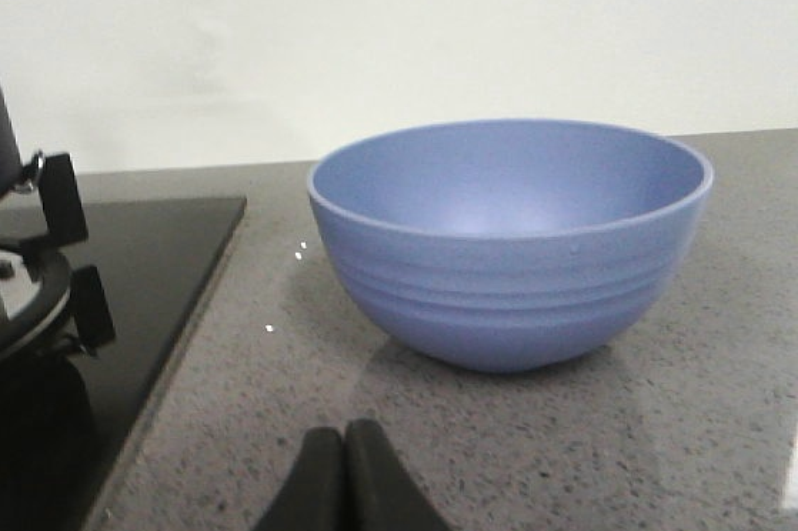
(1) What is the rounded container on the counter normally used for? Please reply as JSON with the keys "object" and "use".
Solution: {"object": "bowl", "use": "holding, mixing or serving food"}
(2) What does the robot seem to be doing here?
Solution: Approaching something on the counter
(3) the depth at the blue bowl at 513,237? Answer in centimeters.
Solution: Approx. 20.5 centimeters
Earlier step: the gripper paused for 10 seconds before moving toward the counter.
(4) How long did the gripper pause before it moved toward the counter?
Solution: 10 seconds
(5) Width across the blue bowl at 513,237, please. Answer in centimeters.
Solution: Approx. 12.3 centimeters
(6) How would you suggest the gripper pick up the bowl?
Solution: Pinch the rim gently and keep it level
